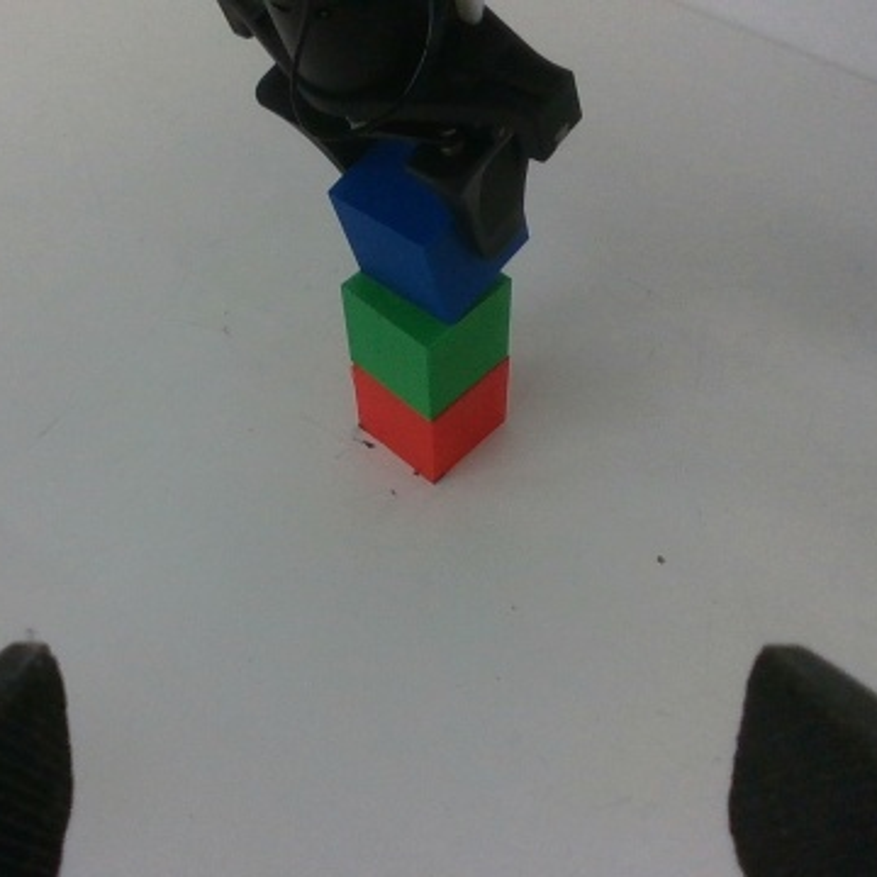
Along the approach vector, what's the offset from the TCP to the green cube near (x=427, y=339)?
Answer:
31.1 centimeters more.
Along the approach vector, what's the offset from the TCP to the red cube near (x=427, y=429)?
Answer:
34.4 centimeters more.
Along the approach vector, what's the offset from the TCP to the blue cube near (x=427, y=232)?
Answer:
28.2 centimeters more.
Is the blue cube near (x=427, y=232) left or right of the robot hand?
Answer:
Going by the photo, right.
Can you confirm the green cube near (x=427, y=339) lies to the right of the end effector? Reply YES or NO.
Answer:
YES
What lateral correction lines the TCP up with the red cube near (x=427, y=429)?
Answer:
Probably 3.0 centimeters right.
